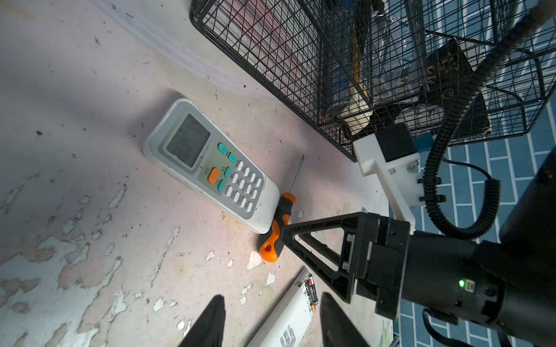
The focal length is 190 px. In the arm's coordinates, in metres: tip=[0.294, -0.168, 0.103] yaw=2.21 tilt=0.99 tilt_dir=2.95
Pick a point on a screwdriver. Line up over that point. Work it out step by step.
Screwdriver: at (271, 245)
Spot straight below the gripper: (180, 270)
Error right in the picture ≈ 0.083 m
Error up in the picture ≈ 0.012 m
Picture right, in the arm's axes = (cos(yaw), sin(yaw)) = (cos(2.21), sin(2.21)) = (-0.597, 0.803)
Picture up, in the arm's axes = (-sin(yaw), cos(yaw)) = (-0.803, -0.597)
Move = error right · picture right + error up · picture up = 0.083 · (-0.597, 0.803) + 0.012 · (-0.803, -0.597) = (-0.059, 0.059) m
New position = tip + move = (0.294, -0.168) + (-0.059, 0.059) = (0.235, -0.109) m
Distance to move = √((-0.059)² + 0.059²) = 0.083 m
Already lined up (within 0.02 m)? 0.083 ≥ 0.02, so no
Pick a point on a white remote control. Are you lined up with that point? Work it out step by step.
White remote control: at (186, 146)
Spot straight below the gripper: (180, 270)
Error right in the picture ≈ -0.009 m (measured in the arm's xy plane; from this camera angle, the point appears right of the landing spot)
Error up in the picture ≈ 0.088 m
Picture right, in the arm's axes = (cos(yaw), sin(yaw)) = (cos(2.21), sin(2.21)) = (-0.597, 0.803)
Picture up, in the arm's axes = (-sin(yaw), cos(yaw)) = (-0.803, -0.597)
Move = error right · picture right + error up · picture up = -0.009 · (-0.597, 0.803) + 0.088 · (-0.803, -0.597) = (-0.065, -0.060) m
New position = tip + move = (0.294, -0.168) + (-0.065, -0.060) = (0.229, -0.228) m
Distance to move = √((-0.065)² + (-0.060)²) = 0.088 m
Lined up (within 0.02 m)? 0.088 ≥ 0.02, so no
